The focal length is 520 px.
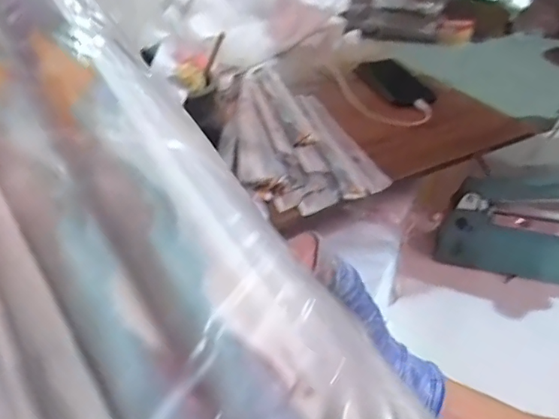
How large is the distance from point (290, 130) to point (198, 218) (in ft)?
1.960

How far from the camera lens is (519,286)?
0.719 metres

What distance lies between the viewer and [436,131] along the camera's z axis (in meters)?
0.772

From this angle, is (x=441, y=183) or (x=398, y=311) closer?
(x=398, y=311)

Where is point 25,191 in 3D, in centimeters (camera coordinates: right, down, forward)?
(-6.8, -0.5, 13.7)

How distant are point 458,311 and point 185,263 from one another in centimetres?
61.2

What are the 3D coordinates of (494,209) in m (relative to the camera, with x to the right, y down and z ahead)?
(0.295, 0.001, 0.711)

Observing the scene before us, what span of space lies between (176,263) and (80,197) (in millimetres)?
37

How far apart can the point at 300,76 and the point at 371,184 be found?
1.328 ft

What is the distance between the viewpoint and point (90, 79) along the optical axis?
180mm

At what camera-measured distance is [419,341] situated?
680mm

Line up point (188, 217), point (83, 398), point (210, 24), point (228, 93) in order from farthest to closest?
point (210, 24) → point (228, 93) → point (188, 217) → point (83, 398)

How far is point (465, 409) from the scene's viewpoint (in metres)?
0.257

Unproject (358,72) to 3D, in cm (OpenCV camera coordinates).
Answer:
(13.8, -23.8, 89.9)

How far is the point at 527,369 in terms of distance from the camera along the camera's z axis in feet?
2.136

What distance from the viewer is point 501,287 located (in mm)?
725

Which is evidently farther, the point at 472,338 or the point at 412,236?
the point at 412,236

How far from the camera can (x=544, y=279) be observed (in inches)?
29.14

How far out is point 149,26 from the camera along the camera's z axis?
124.4 cm

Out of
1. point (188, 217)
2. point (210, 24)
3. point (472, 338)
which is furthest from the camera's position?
point (210, 24)

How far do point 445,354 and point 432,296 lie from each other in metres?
0.077

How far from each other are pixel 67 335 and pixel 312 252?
12.2cm
